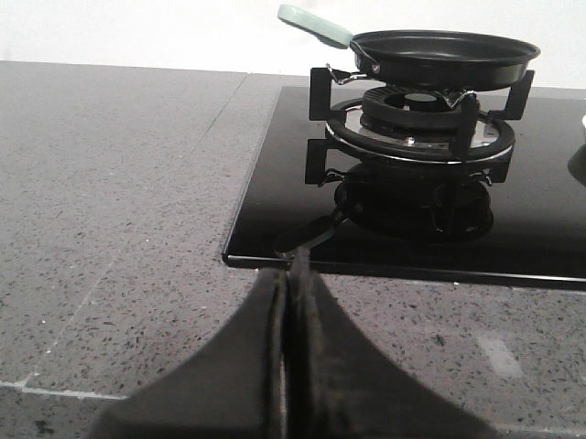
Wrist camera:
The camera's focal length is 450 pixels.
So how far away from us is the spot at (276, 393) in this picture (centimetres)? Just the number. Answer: 7.4
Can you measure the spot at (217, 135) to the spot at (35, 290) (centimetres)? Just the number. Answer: 24.9
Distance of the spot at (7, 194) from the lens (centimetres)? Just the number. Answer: 31.6
